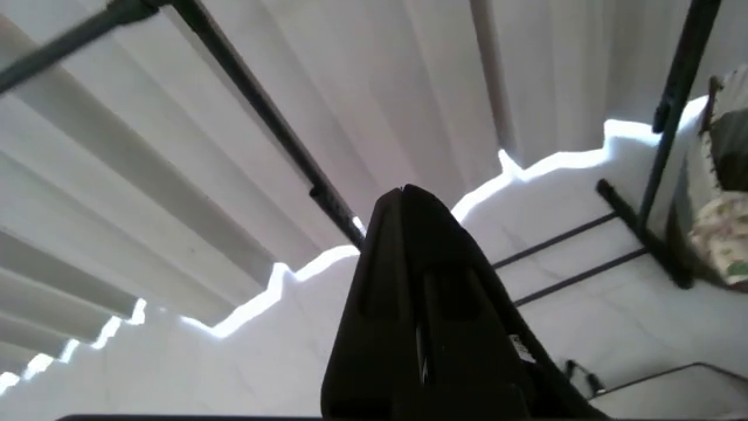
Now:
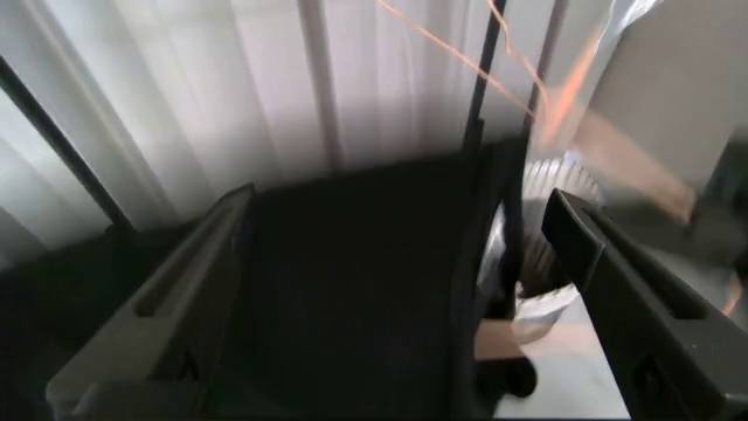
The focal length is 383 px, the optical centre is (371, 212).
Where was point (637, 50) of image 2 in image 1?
out of view
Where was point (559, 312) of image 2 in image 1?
out of view
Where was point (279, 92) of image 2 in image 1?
[439, 31]
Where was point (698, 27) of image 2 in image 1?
out of view
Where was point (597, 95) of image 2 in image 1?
out of view
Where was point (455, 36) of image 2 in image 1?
out of view
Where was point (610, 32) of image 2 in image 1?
out of view
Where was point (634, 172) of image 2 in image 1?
out of view
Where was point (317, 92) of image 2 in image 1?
[479, 22]
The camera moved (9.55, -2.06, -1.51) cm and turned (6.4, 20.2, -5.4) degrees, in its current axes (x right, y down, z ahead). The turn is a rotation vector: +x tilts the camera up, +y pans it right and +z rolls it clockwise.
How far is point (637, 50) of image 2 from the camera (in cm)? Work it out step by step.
Same point in image 1: out of view, so can't triangulate
Depth: about 139.1 cm
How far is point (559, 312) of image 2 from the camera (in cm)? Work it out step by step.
Same point in image 1: out of view, so can't triangulate
Depth: about 103.3 cm
